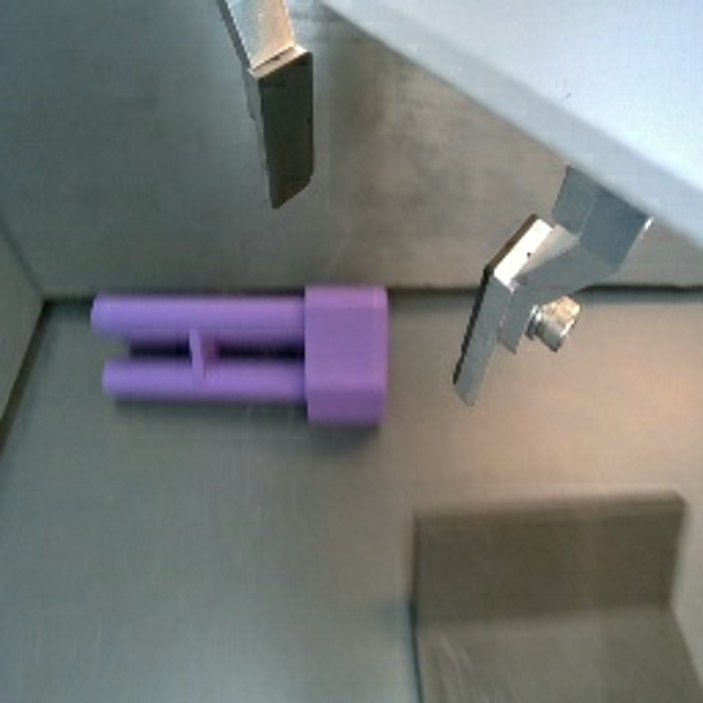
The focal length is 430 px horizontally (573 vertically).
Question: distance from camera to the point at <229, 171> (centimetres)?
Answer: About 25.3 cm from the camera.

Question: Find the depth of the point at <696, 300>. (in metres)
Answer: The depth is 0.290 m.

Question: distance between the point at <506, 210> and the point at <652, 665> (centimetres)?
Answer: ~19.1 cm

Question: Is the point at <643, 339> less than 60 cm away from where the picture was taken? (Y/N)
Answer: Y

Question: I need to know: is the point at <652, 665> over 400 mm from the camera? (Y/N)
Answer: N

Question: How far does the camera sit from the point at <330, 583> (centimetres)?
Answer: It's about 19.8 cm away.

